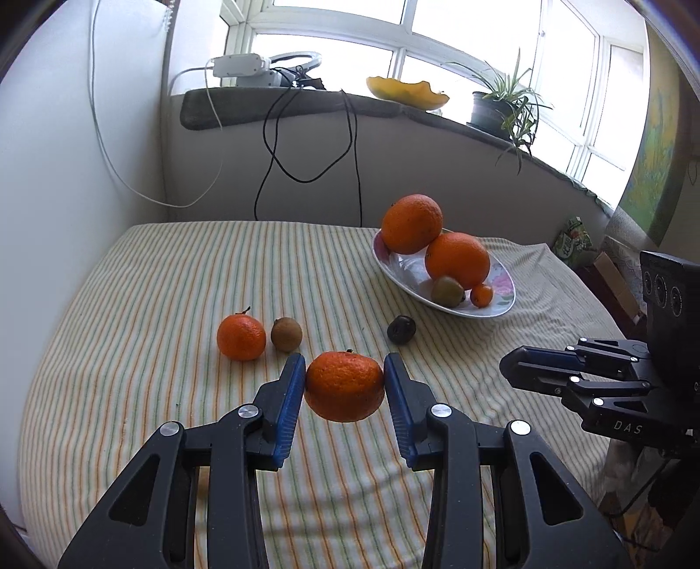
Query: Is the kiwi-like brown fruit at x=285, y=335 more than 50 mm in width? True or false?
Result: False.
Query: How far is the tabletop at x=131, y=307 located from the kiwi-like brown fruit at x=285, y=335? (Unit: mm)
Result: Straight line: 164 mm.
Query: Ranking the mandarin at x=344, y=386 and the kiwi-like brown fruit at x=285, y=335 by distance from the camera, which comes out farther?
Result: That would be the kiwi-like brown fruit.
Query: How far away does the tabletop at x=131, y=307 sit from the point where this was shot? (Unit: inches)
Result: It's 7.9 in away.
